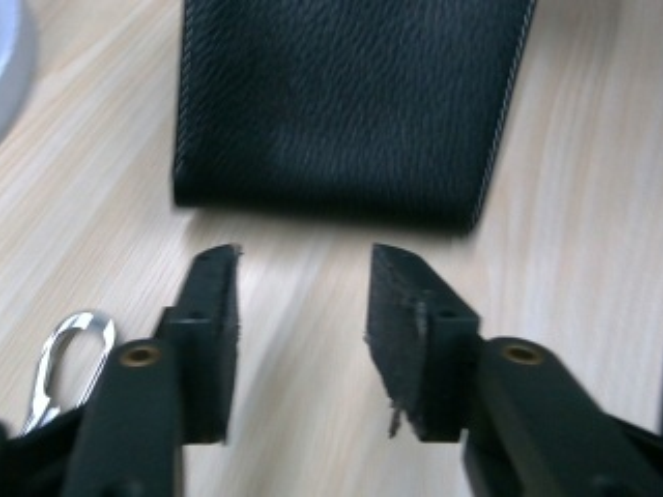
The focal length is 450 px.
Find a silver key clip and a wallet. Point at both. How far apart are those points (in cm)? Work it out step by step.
Silver key clip: pixel (73, 359), depth ≈ 13.9 cm
Wallet: pixel (349, 102), depth ≈ 14.1 cm
Gap in the image plane ≈ 11.8 cm
Depth gap = 14.1 - 13.9 = 0.2 cm
Distance = sqrt(gap in the image plane^2 + depth gap^2) = sqrt(11.8^2 + 0.2^2) = 11.8 cm
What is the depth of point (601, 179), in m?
0.16
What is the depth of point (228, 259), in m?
0.10
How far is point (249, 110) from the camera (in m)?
0.14
